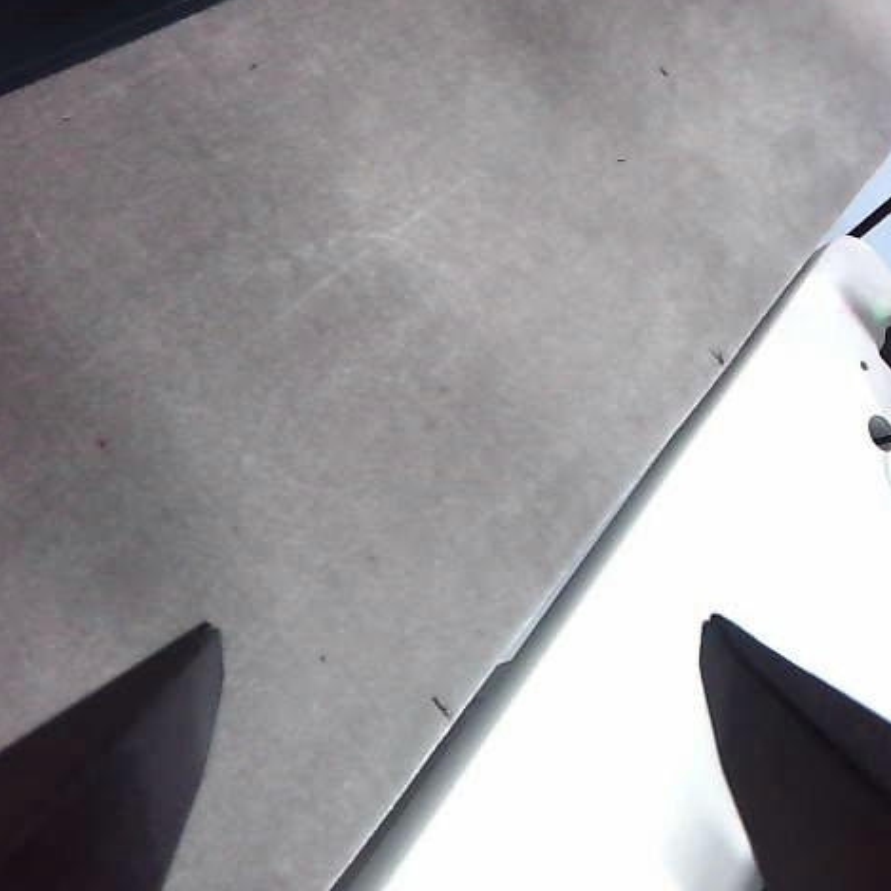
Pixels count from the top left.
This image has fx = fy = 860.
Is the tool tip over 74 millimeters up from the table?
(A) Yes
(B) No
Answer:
(A) Yes
